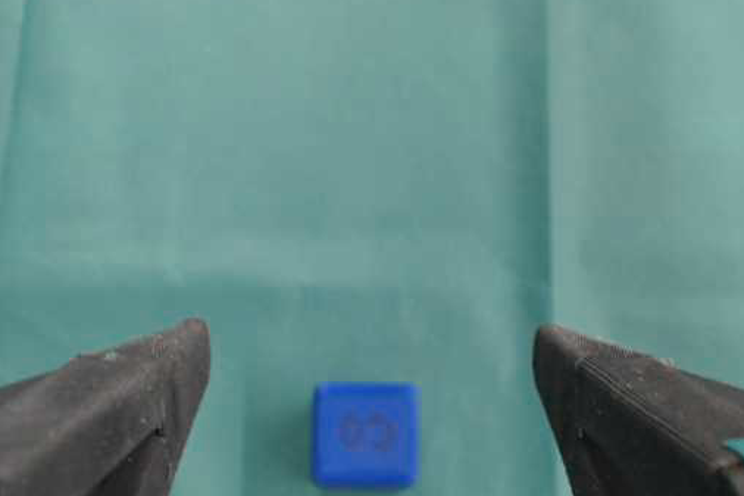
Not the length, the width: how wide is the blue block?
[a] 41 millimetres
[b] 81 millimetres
[a] 41 millimetres
